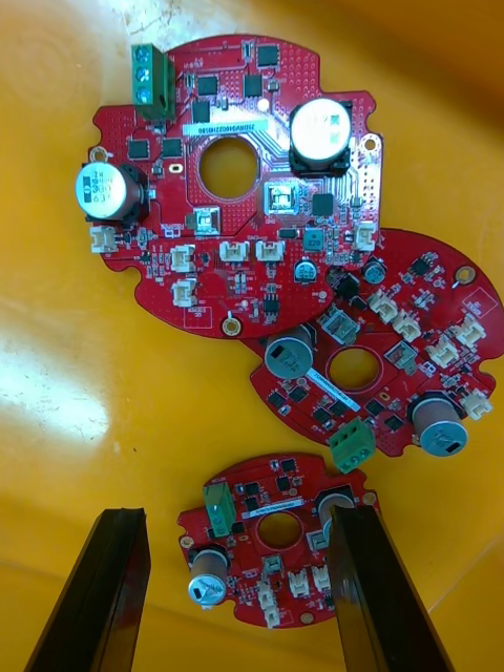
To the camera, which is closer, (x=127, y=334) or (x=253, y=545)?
(x=127, y=334)

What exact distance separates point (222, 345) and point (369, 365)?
0.057 meters

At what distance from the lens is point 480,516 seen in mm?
192

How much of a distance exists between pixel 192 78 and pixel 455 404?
14.5 cm

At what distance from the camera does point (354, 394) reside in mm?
160

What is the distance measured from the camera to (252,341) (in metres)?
0.156

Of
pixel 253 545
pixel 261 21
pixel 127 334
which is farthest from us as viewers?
pixel 253 545

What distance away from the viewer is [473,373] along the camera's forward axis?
150 mm

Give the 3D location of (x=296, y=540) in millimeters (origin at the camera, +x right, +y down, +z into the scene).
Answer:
(25, 98, 186)

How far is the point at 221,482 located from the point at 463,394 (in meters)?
0.105

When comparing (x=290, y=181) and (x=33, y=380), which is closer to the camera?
(x=290, y=181)

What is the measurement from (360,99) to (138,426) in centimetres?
14.3

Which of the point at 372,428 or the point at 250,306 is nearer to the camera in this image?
the point at 250,306

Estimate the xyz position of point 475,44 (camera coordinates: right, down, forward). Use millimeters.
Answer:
(67, -80, 116)

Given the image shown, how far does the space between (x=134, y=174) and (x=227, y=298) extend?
0.047m

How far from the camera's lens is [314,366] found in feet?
0.515

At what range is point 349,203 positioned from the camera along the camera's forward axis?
12.4 cm

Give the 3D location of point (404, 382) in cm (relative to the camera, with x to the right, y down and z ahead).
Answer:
(6.2, 2.2, 15.6)

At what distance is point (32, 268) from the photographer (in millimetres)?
146

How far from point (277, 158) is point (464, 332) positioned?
0.087 meters

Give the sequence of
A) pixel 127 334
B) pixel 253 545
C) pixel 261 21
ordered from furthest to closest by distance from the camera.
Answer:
pixel 253 545 > pixel 127 334 > pixel 261 21

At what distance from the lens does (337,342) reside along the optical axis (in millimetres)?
152

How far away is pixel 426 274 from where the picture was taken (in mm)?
137
